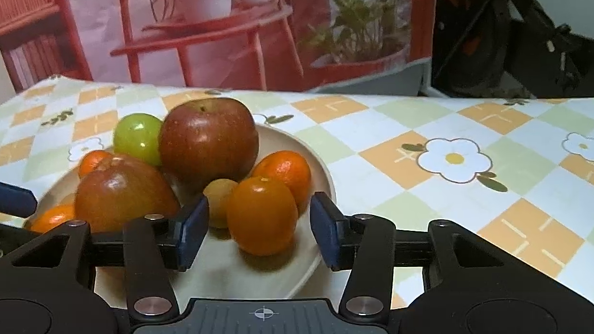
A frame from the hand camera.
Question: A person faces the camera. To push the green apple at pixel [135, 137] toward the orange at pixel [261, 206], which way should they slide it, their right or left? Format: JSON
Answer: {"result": "left"}

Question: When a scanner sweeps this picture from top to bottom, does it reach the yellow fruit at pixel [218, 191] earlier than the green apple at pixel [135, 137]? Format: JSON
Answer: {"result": "no"}

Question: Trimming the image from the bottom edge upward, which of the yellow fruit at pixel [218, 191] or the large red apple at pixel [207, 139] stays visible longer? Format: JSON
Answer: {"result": "the large red apple"}

